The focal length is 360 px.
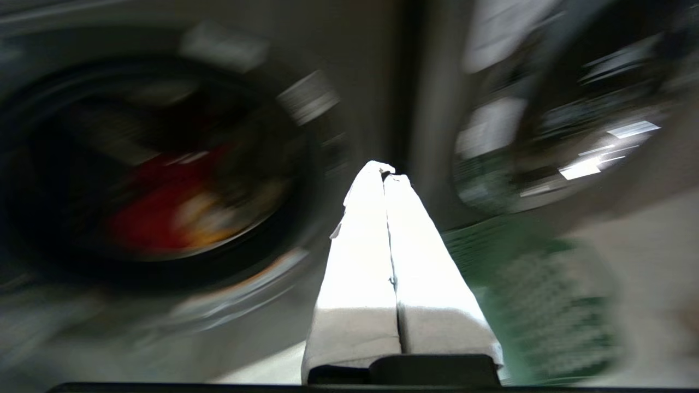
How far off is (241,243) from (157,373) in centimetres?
29.8

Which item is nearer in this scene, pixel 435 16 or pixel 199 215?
pixel 435 16

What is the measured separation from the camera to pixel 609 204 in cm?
102.8

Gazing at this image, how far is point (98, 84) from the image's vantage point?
341 mm

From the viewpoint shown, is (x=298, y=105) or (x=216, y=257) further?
(x=216, y=257)

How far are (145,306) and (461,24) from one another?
0.62 m

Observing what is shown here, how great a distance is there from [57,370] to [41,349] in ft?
0.20

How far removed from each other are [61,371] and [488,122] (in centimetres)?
76.1

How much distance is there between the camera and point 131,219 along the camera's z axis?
740 mm

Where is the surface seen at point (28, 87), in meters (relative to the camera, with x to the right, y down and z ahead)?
(-0.283, -0.102, 0.319)

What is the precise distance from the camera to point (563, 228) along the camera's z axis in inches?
39.47

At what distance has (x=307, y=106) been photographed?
461mm

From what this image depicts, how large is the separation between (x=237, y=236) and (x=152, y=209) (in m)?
0.21

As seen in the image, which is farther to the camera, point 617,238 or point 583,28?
point 617,238

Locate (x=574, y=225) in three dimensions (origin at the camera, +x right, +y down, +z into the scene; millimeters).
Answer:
(661, 70, 1025)

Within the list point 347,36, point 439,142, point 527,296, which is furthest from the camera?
point 527,296

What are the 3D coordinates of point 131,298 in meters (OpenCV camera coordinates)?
(-0.340, 0.153, 0.563)

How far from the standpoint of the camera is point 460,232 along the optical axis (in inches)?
29.49

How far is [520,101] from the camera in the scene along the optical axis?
51.5cm

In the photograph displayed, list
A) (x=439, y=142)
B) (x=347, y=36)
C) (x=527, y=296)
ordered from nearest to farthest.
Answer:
(x=347, y=36)
(x=439, y=142)
(x=527, y=296)

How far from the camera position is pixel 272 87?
0.42 m

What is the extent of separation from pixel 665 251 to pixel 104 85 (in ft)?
4.35

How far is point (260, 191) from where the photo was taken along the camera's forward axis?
736 millimetres
